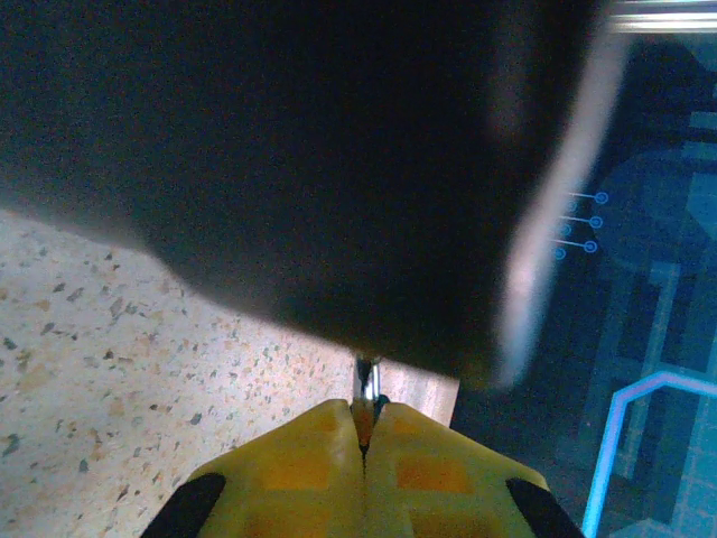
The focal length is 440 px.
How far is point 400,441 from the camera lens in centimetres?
7.3

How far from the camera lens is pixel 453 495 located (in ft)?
0.191

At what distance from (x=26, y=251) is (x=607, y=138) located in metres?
0.740

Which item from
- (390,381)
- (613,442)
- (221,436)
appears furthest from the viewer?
(613,442)

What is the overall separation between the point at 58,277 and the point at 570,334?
0.669m

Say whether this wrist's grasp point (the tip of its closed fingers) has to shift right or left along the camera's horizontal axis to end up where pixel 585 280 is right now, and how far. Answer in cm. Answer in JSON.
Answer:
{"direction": "right", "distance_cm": 33.0}

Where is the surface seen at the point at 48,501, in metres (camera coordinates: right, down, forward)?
(-0.059, 0.044, 0.082)

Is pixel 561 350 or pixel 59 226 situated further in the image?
pixel 561 350

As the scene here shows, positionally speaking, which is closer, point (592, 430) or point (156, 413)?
point (156, 413)

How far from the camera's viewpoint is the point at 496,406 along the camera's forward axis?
654mm

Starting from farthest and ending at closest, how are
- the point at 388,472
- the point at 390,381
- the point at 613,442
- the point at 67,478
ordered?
1. the point at 613,442
2. the point at 390,381
3. the point at 67,478
4. the point at 388,472

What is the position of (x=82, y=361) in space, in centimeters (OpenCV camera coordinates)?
(-5.2, 1.8, 8.2)

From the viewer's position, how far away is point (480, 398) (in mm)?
663

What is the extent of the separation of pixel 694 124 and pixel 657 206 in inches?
4.89

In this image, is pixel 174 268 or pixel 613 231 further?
pixel 613 231

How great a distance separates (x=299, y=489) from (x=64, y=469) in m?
0.054

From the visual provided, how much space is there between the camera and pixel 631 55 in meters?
0.645

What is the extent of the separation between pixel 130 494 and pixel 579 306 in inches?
25.58

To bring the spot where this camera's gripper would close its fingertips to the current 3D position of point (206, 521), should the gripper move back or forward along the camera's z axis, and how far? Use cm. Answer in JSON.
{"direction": "back", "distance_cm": 4.0}

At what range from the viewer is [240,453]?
2.73 inches

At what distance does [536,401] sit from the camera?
635 mm

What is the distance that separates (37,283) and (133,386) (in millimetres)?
32

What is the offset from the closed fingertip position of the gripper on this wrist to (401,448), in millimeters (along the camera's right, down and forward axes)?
(6, -5, -22)

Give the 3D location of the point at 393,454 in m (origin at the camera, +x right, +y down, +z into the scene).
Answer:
(0.006, 0.029, 0.069)

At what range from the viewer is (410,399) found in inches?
13.68

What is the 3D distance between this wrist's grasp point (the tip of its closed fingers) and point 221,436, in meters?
0.056

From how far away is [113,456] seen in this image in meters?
0.093
